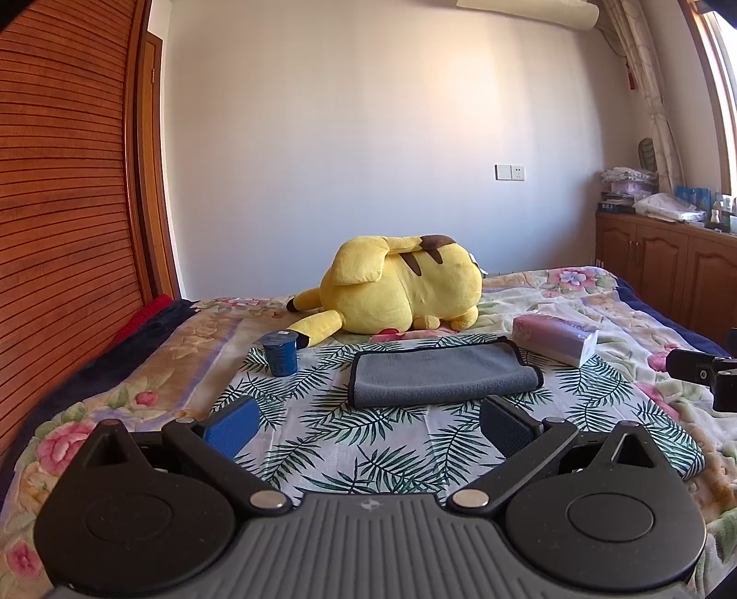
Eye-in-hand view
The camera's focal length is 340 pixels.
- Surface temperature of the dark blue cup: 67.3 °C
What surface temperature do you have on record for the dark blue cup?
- The dark blue cup's surface temperature is recorded as 67.3 °C.
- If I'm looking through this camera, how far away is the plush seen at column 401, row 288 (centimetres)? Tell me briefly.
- It's 76.3cm away.
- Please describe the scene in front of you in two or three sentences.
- I'm looking across a bed with floral bedding and a leaf-patterned cloth laid over it, on which there are a dark blue cup, a folded grey cloth with black edging and a pink-and-white package. A big yellow plush toy lies behind them near a plain pale wall. There is slatted reddish-brown wood on the left, and a wooden cabinet with various items on top stands by a window on the right.
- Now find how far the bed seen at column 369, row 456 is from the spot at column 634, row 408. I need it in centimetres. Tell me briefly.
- About 38.8cm, straight-line.
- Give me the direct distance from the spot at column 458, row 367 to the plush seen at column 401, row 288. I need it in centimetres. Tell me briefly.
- Roughly 27.1cm.
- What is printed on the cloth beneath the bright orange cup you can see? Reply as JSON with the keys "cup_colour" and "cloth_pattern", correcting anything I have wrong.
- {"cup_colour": "dark blue, not bright orange", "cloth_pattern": "dark green leaves on a white background"}
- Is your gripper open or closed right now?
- My gripper is open.
